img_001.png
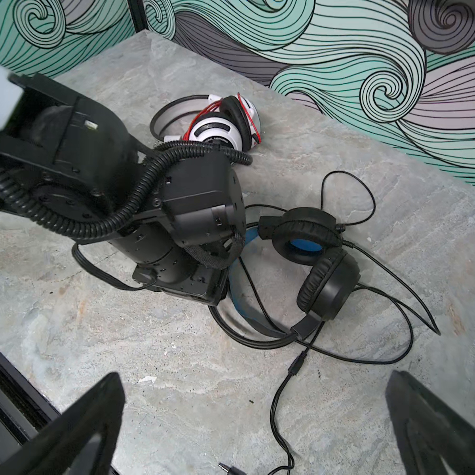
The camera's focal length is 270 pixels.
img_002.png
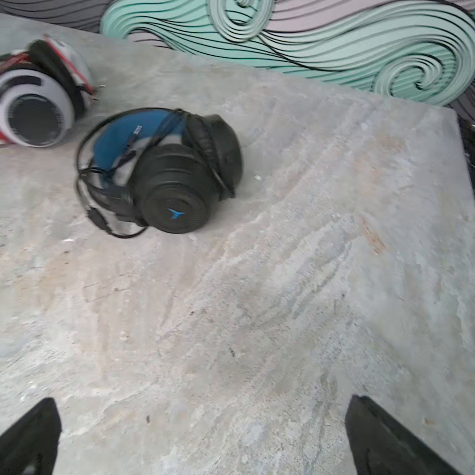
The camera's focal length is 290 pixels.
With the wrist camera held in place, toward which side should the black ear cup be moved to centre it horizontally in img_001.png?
left

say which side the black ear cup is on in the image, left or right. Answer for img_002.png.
left

